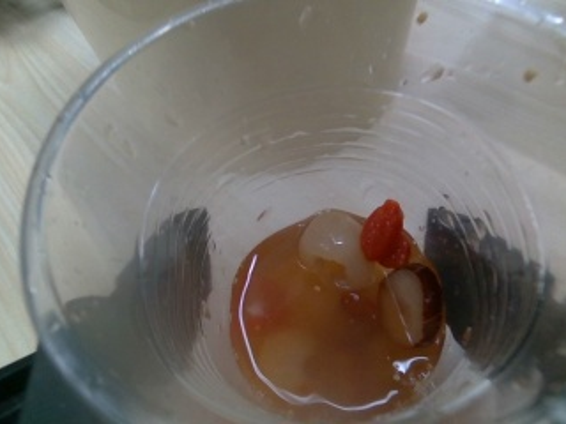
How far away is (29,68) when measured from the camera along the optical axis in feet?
0.79

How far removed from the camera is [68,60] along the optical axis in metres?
0.24

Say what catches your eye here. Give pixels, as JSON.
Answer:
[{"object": "clear plastic cup", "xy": [290, 230]}]

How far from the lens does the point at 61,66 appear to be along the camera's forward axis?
0.24 m

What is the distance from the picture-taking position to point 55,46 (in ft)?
0.82

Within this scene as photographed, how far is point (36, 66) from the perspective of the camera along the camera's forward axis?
0.24 meters

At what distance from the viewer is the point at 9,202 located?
182 millimetres

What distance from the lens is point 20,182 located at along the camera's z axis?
0.19 meters

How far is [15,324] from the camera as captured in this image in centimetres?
14.7
